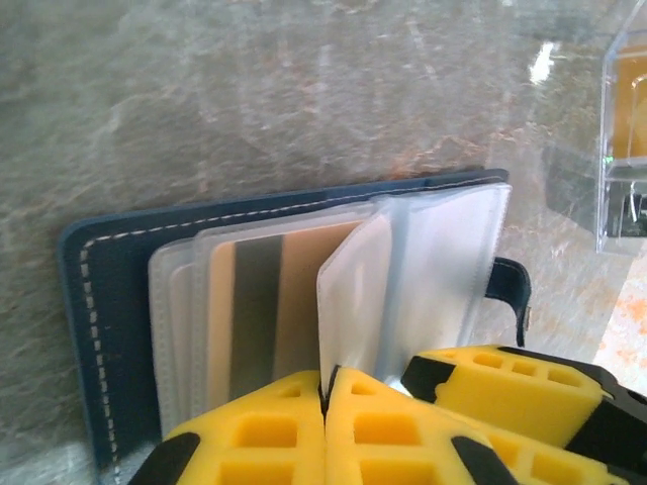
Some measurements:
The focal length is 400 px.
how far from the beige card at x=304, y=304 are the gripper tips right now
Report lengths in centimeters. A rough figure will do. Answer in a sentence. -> From the end effector fingertips to the beige card at x=304, y=304 it is 2 cm.
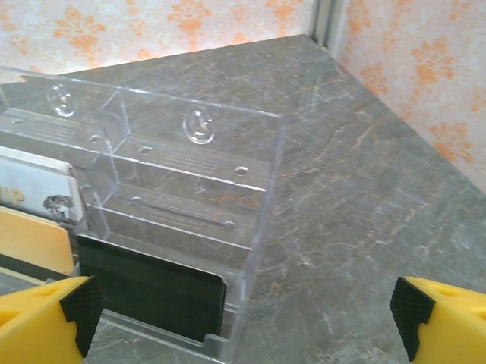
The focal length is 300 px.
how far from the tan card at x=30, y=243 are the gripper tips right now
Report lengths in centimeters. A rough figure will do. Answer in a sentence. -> From the end effector fingertips to the tan card at x=30, y=243 it is 16 cm.
